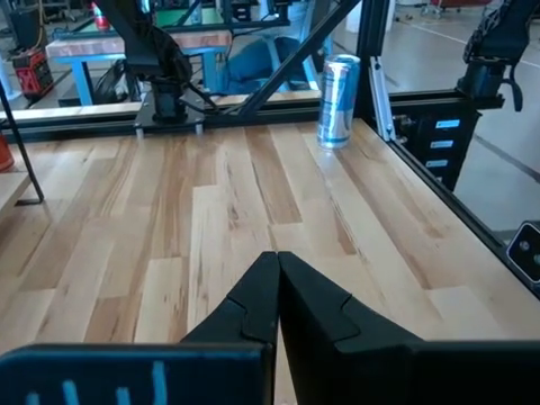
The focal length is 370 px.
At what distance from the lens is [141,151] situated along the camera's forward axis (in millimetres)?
602

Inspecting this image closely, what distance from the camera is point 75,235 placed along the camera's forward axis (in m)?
0.41

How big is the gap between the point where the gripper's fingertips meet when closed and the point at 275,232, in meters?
0.31

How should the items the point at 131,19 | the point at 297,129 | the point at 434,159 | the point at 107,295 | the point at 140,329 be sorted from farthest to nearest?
the point at 434,159 → the point at 297,129 → the point at 131,19 → the point at 107,295 → the point at 140,329

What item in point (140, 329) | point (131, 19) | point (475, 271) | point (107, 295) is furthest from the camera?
point (131, 19)

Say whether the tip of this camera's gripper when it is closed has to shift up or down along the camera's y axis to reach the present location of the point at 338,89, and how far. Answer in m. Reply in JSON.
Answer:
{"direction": "up", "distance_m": 0.190}

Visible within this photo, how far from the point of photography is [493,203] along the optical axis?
2.15 metres

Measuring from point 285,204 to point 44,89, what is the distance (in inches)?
158.72

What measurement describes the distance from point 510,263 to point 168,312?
33.5 cm

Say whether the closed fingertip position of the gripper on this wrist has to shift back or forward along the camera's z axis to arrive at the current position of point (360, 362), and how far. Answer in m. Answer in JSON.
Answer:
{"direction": "back", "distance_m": 0.060}

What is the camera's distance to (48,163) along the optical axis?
22.36 inches

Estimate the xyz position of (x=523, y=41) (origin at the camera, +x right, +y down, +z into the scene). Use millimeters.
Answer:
(454, -290, 683)

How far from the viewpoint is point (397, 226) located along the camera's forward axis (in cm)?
43.3

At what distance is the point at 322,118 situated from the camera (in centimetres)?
60.0

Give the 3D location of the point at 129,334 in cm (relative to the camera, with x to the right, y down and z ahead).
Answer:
(-12.0, 11.3, 30.3)

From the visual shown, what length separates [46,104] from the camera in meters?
3.38

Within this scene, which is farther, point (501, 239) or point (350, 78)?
point (350, 78)

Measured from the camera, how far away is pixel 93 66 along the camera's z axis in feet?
6.64

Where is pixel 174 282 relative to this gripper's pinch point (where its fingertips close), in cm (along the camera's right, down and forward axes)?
(-9.7, 5.9, 24.5)

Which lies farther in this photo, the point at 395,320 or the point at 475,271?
the point at 475,271

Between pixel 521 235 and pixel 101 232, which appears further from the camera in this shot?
pixel 101 232

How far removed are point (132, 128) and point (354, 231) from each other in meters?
0.46

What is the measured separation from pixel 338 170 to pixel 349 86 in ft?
0.42

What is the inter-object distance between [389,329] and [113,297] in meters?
0.33

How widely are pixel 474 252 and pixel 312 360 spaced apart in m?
0.39

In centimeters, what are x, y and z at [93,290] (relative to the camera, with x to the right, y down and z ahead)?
(-17.2, 8.6, 34.3)

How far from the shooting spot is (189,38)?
1.61m
